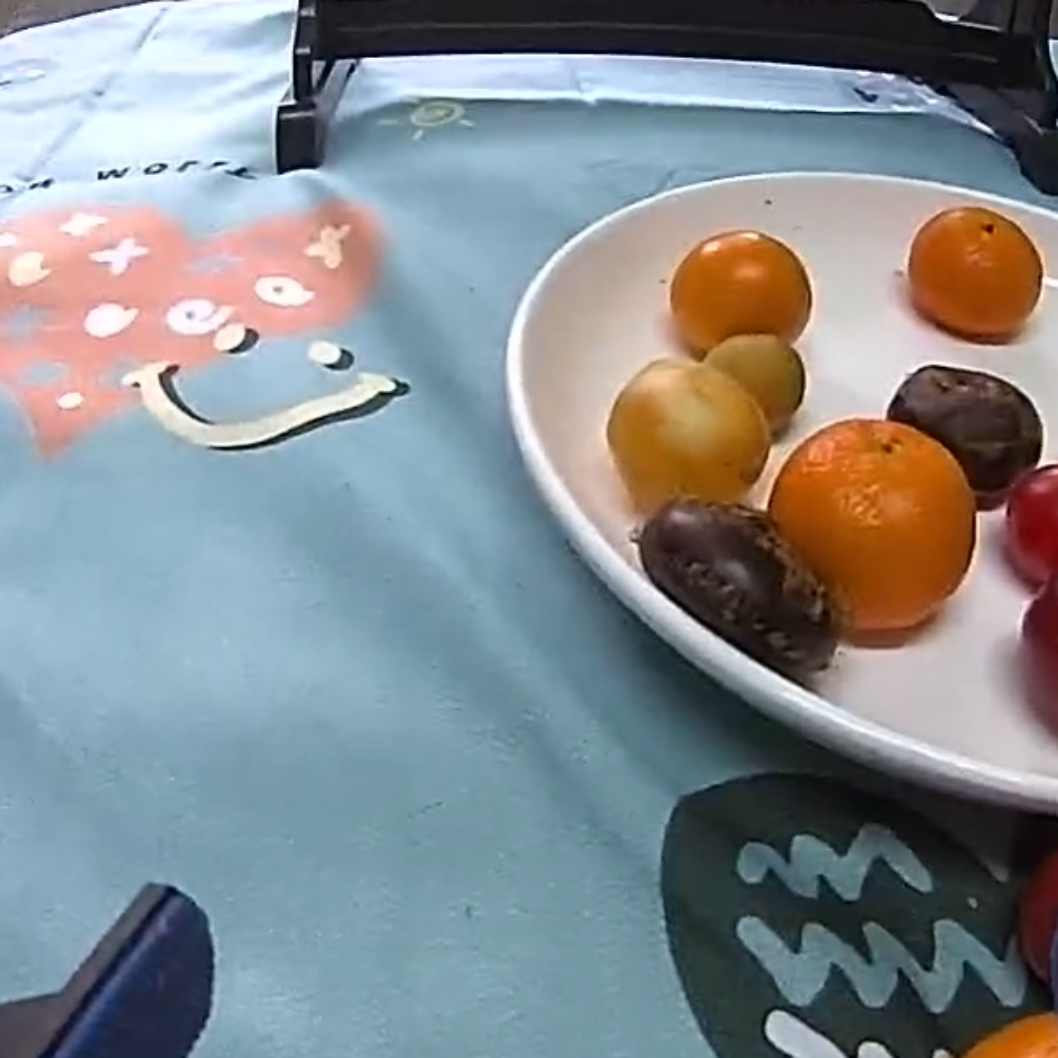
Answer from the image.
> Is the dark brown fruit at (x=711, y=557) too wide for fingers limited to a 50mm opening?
No.
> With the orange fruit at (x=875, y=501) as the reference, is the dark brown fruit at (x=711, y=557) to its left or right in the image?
left
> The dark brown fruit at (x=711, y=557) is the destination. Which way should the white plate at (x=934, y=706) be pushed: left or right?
left
